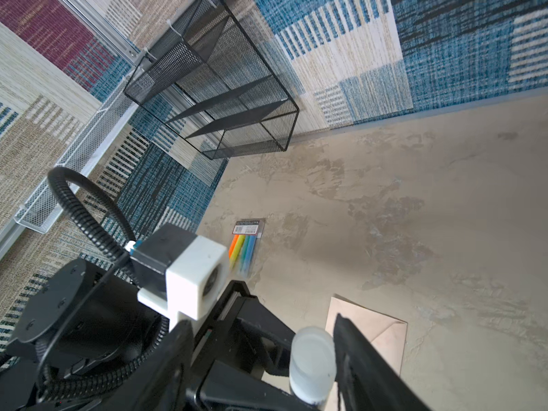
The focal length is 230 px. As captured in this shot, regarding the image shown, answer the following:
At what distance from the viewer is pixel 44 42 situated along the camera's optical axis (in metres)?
0.529

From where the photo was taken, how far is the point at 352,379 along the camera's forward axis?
3.20 inches

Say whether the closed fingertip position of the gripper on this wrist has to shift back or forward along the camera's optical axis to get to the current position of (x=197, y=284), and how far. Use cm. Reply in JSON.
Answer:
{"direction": "forward", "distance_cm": 1.9}

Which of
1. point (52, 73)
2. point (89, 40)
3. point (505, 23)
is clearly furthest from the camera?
point (89, 40)

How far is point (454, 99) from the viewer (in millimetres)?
467

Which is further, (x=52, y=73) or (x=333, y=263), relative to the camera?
(x=52, y=73)

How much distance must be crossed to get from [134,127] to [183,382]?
2.527 ft

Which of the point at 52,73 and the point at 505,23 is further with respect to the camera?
the point at 52,73

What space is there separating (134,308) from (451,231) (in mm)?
418

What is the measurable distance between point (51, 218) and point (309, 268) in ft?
1.891

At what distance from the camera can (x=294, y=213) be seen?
1.820 feet

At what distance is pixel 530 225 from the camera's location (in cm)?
31.3

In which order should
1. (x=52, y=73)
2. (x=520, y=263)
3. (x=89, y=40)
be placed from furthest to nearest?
(x=89, y=40) > (x=52, y=73) > (x=520, y=263)

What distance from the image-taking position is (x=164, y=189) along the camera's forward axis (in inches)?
29.78

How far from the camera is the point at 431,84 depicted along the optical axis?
1.511ft

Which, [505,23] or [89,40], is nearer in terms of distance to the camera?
[505,23]

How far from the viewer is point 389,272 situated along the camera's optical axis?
14.94 inches

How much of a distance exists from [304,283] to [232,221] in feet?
1.009

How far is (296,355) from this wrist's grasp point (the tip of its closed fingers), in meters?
0.048

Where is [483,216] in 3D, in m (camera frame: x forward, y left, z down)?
(0.345, -0.298, 0.015)

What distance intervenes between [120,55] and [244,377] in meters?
0.837

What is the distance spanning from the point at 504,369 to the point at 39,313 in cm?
44.7

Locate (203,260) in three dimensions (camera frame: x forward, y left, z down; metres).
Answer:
(0.125, 0.039, 0.028)

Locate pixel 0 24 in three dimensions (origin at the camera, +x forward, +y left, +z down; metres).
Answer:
(0.477, 0.601, -0.373)

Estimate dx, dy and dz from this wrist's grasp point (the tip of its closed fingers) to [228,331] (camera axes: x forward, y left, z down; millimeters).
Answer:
(72, 28, 35)

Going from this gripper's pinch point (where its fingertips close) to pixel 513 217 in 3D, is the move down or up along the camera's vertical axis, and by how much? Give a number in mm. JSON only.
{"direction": "up", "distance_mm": 35}

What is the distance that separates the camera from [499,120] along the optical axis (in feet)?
1.289
